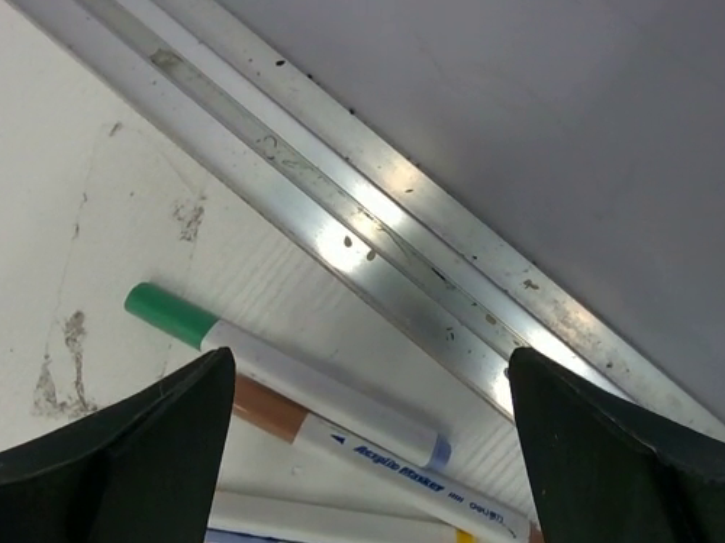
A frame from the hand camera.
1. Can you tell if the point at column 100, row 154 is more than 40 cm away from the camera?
No
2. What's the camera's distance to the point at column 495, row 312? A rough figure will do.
21 cm
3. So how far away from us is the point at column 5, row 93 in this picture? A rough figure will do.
21 cm
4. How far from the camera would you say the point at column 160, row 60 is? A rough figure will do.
21 cm
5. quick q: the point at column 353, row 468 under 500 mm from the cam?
Yes
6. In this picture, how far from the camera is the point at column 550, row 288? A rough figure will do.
20 cm
